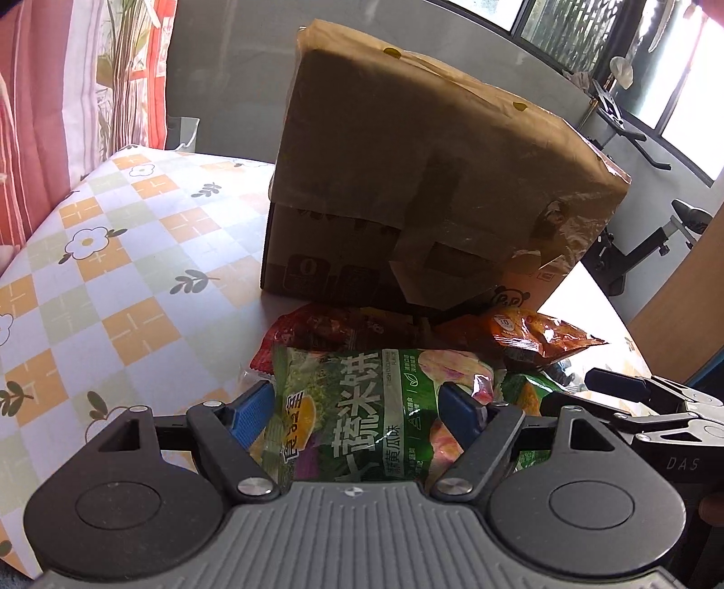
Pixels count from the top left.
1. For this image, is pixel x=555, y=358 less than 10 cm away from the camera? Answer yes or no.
no
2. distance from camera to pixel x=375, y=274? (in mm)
292
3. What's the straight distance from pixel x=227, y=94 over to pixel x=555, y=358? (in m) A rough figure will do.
1.49
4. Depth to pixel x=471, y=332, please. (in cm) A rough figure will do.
28
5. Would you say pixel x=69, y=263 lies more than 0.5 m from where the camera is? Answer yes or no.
no
